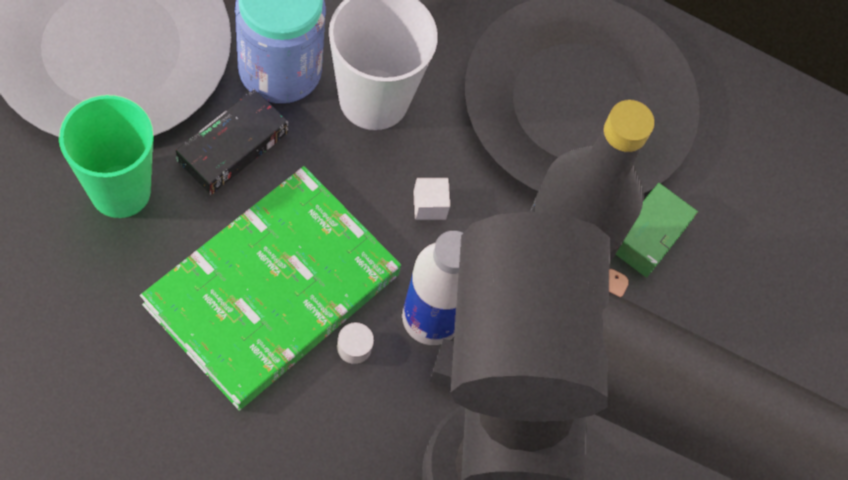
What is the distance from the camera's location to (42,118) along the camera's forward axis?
1.139 meters

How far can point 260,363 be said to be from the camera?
106.8 centimetres

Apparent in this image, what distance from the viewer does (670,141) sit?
120.0cm

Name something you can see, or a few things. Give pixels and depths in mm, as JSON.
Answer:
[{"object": "cube", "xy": [431, 198], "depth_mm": 1137}, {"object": "bottle", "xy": [434, 291], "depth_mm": 1011}]

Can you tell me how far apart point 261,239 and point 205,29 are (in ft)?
0.718

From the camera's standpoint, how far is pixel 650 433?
2.394 feet

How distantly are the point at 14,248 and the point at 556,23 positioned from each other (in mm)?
534

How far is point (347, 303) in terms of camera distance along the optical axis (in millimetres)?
1096

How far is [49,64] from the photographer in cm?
117.4

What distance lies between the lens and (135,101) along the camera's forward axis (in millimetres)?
1169

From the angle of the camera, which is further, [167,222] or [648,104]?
[648,104]

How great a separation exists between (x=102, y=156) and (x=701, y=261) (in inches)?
21.02

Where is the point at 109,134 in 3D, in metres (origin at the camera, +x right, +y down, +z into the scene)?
(-0.264, -0.089, 1.100)

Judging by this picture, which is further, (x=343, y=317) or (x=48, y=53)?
(x=48, y=53)

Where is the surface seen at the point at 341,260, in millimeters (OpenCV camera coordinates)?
(-70, 17, 1110)

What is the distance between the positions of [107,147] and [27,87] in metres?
0.105

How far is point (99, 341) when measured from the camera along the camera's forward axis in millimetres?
1084
